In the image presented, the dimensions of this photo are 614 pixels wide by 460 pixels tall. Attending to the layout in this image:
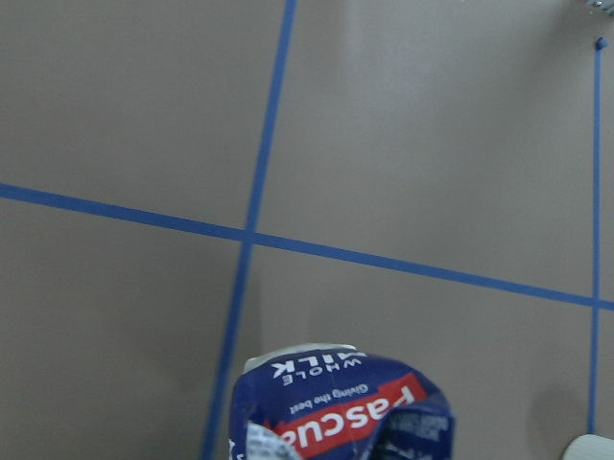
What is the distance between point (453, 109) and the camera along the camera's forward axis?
1.537ft

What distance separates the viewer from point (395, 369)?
0.23 metres

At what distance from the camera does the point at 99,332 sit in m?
0.33

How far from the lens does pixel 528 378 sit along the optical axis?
0.46m

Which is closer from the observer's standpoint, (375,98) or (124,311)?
(124,311)

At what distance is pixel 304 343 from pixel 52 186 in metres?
0.23

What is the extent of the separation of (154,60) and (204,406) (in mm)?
284

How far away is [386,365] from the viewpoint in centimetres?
23.1

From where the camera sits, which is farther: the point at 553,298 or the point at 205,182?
the point at 553,298

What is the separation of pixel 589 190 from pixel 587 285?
111 millimetres

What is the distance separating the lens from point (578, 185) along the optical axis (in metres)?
0.52

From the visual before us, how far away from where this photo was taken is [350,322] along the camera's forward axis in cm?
39.8

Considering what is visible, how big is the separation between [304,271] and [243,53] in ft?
0.66

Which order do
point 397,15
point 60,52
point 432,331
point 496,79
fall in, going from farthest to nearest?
point 496,79 > point 397,15 > point 432,331 > point 60,52

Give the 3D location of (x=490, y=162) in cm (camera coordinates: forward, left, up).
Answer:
(47.6, -19.5, 7.5)

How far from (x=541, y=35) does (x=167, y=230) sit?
0.48 metres

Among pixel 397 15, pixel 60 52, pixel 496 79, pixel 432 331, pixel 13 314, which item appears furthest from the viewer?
pixel 496 79

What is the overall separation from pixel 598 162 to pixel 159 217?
502mm

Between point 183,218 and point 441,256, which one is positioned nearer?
point 183,218

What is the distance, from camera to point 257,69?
1.313 ft

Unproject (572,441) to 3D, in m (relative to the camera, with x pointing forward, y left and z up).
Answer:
(0.464, -0.277, -0.219)

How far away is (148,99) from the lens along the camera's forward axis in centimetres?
36.4

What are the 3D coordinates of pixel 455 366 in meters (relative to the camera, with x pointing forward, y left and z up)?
(0.428, -0.142, -0.129)
